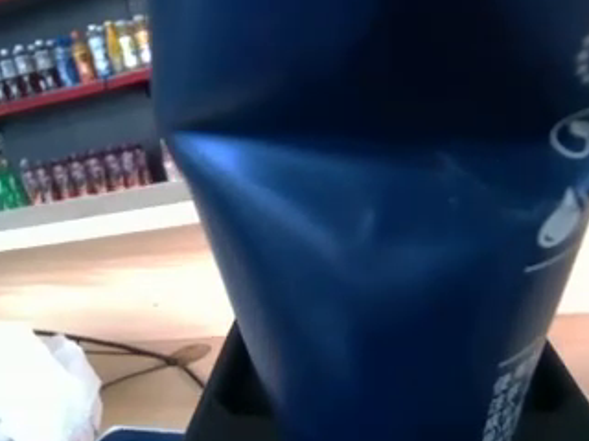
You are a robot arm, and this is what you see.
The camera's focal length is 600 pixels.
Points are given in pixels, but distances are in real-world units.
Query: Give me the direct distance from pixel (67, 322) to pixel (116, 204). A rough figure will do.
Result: Somewhere around 253 mm.
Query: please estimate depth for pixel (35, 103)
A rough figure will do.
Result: 2160 mm, roughly.
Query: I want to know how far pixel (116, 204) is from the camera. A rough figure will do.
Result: About 617 mm from the camera.
